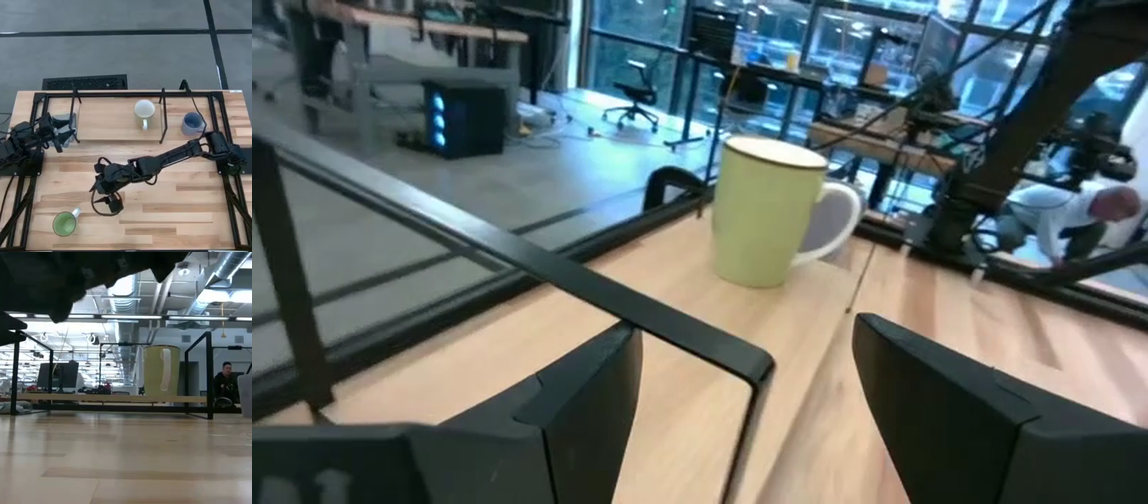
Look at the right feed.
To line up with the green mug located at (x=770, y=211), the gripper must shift right.
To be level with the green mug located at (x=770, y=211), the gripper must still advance 26.5 cm.
